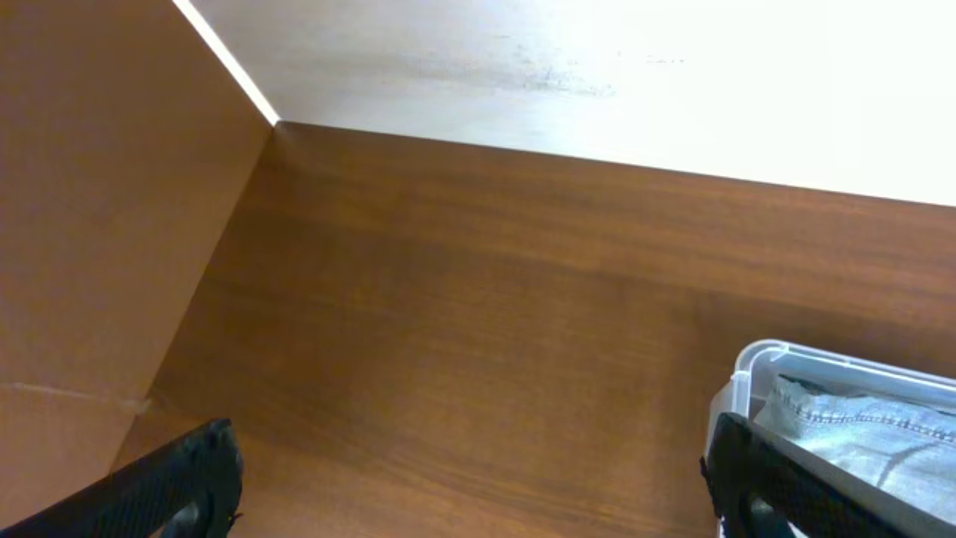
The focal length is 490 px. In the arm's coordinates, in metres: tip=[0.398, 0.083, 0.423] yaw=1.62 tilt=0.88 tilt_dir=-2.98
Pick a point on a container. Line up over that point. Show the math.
Container: at (844, 374)
Going straight down, the gripper lands at: (538, 474)
Error right in the image: about 0.244 m
Error up in the image: about 0.070 m
Image right, in the arm's axes = (cos(yaw), sin(yaw)) = (cos(1.62), sin(1.62)) = (-0.049, 0.999)
Image up, in the arm's axes = (-sin(yaw), cos(yaw)) = (-0.999, -0.049)
Move = error right * image right + error up * image up = 0.244 * (-0.049, 0.999) + 0.070 * (-0.999, -0.049) = (-0.082, 0.240) m
Goal = tip + move = (0.398, 0.083) + (-0.082, 0.240) = (0.316, 0.323) m
Length of the move = sqrt((-0.082)^2 + 0.240^2) = 0.254 m
Lined up before the move (within 0.02 m)? 0.254 >= 0.02, so no
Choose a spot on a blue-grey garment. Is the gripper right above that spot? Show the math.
Blue-grey garment: at (885, 438)
Going straight down, the gripper lands at: (538, 474)
Error right in the image: about 0.274 m
Error up in the image: about 0.025 m
Image right, in the arm's axes = (cos(yaw), sin(yaw)) = (cos(1.62), sin(1.62)) = (-0.049, 0.999)
Image up, in the arm's axes = (-sin(yaw), cos(yaw)) = (-0.999, -0.049)
Move = error right * image right + error up * image up = 0.274 * (-0.049, 0.999) + 0.025 * (-0.999, -0.049) = (-0.038, 0.273) m
Goal = tip + move = (0.398, 0.083) + (-0.038, 0.273) = (0.360, 0.356) m
Length of the move = sqrt((-0.038)^2 + 0.273^2) = 0.276 m
Lined up (within 0.02 m)? 0.276 >= 0.02, so no
